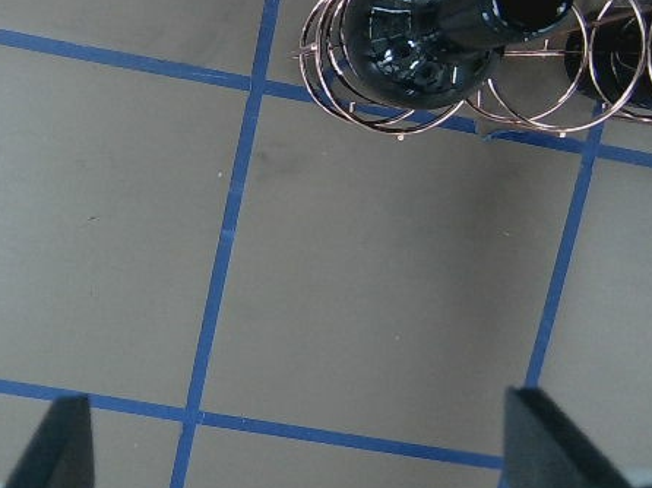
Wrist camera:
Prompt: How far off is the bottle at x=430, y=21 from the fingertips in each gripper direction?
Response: Right: 6.0 cm, up: 10.1 cm and forward: 11.2 cm.

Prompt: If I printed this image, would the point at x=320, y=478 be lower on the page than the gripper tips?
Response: Yes.

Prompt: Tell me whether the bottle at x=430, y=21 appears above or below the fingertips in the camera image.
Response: Above.

